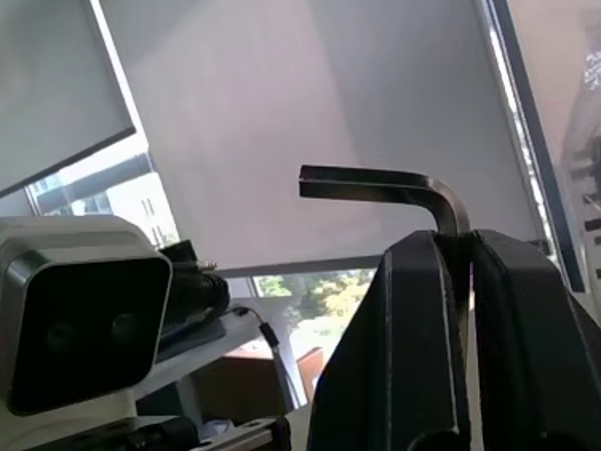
> Estimate depth: the point at (259,440). In centimetres, please.
19.7 cm
> The point at (317,450) is how far from the camera in centimetres?
6.2 cm
> Out of the point at (534,162) and the point at (127,224), which one is the farther away?
The point at (534,162)
